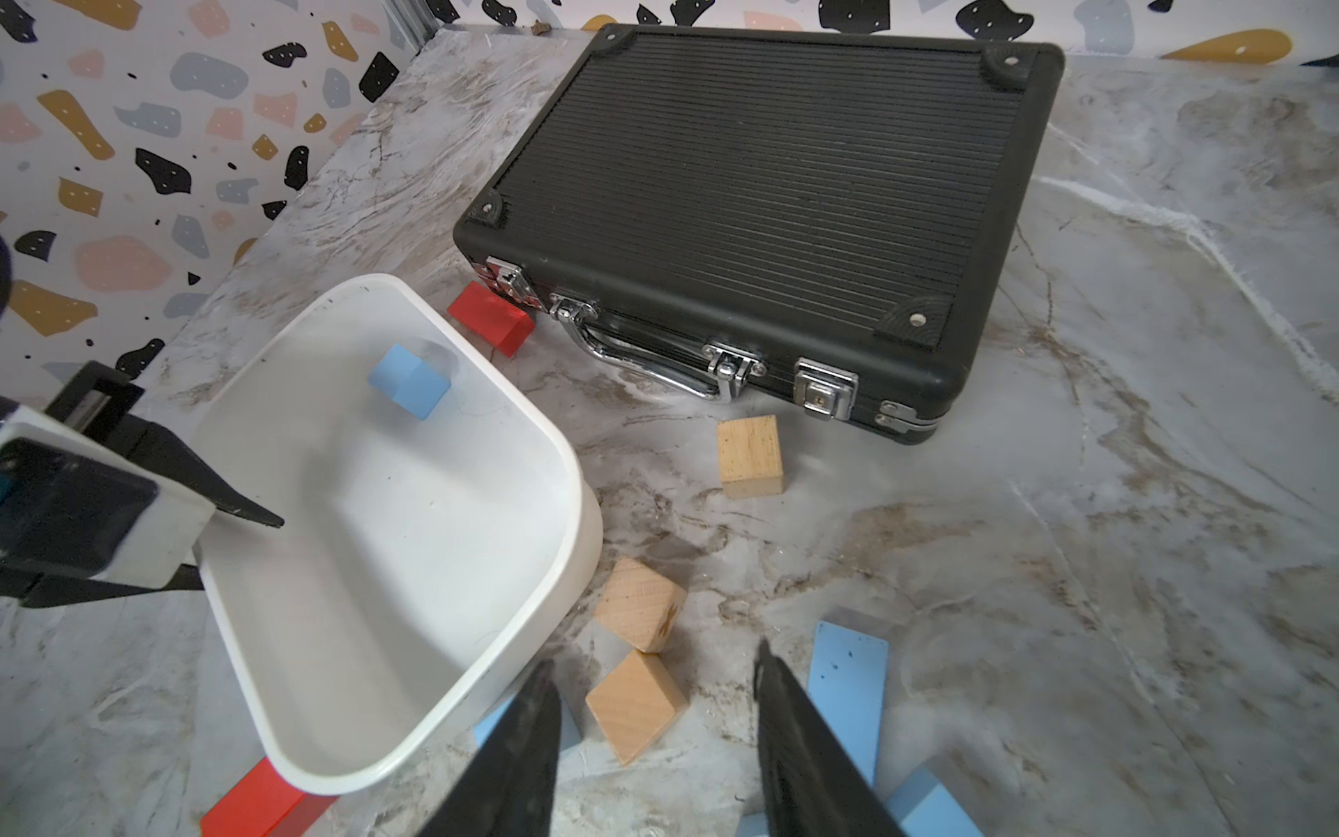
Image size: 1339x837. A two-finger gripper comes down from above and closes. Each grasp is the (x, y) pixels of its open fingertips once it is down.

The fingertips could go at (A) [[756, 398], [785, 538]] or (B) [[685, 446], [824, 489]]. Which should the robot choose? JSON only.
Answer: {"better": "B", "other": "blocked"}

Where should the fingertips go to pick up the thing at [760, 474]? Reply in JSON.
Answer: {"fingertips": [[703, 471], [800, 461]]}

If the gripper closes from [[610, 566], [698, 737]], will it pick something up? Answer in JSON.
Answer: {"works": true}

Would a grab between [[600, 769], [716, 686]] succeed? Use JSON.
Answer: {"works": true}

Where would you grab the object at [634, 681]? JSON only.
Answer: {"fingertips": [[598, 652], [695, 652]]}

